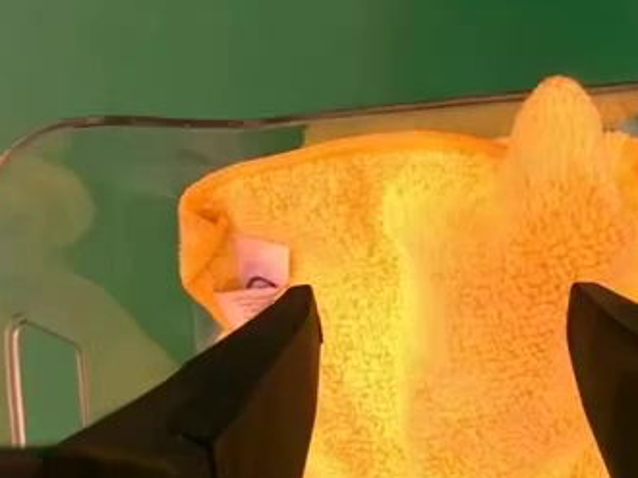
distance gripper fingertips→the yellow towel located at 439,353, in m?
The separation between the fingertips and the yellow towel located at 439,353 measures 0.055 metres.
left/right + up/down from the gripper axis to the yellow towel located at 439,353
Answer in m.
The sideways and vertical offset from the gripper's axis to the yellow towel located at 439,353 is 0.004 metres to the right and 0.033 metres down.
